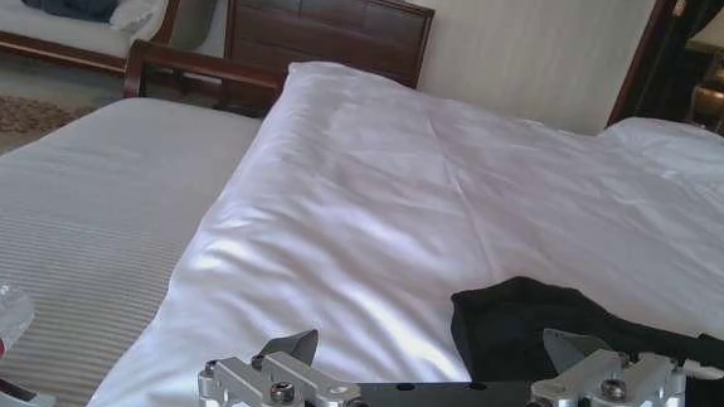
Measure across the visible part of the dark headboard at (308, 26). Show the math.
Actual size ≈ 113.2 cm
Edge pixels: (229, 7), (422, 54)
Size in pixels = √((422 - 229)² + (54 - 7)²) = 199 px
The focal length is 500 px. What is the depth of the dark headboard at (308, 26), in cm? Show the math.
Distance from the camera = focal length · actual size / size in pixels = 500 · 113.2 / 199 = 284.4 cm
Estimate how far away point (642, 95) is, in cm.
353.1
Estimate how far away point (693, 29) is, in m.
3.277
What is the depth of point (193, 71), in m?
1.526
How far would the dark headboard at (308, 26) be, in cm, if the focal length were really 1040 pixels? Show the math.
Distance from the camera = focal length · actual size / size in pixels = 1040 · 113.2 / 199 = 591.6 cm
